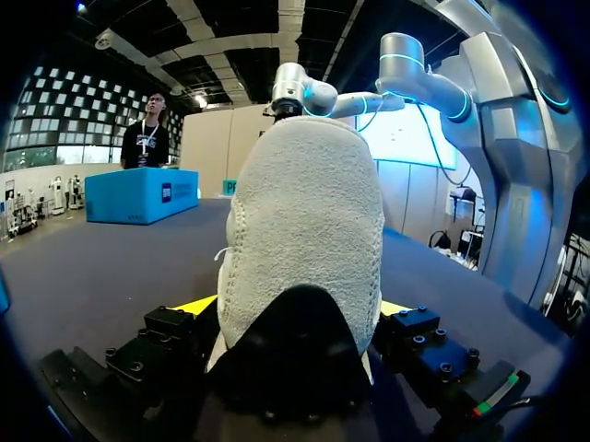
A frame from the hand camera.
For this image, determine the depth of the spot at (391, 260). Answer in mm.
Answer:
The camera is 278 millimetres from the spot at (391, 260).
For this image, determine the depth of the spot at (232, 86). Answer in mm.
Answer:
The camera is 4366 millimetres from the spot at (232, 86).
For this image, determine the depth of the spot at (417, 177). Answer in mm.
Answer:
The camera is 2101 millimetres from the spot at (417, 177).
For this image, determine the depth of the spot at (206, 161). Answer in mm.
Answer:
The camera is 2334 millimetres from the spot at (206, 161).
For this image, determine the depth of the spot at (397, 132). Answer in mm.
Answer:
The camera is 1602 millimetres from the spot at (397, 132).
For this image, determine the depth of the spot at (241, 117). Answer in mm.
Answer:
The camera is 2179 millimetres from the spot at (241, 117).
